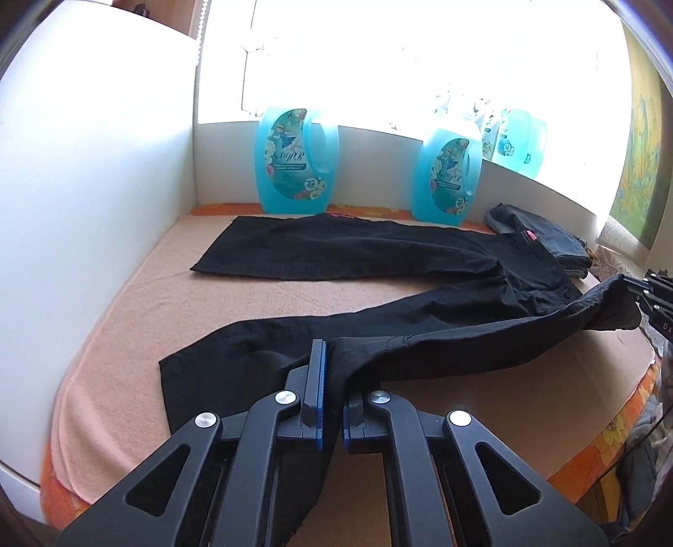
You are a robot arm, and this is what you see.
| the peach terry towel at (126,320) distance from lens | 0.219 metres |
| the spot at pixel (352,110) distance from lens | 0.561 metres |
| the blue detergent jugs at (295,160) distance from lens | 0.445 metres |
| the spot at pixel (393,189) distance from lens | 0.571 metres |
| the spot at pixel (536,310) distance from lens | 0.295 metres |
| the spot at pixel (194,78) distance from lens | 0.357 metres |
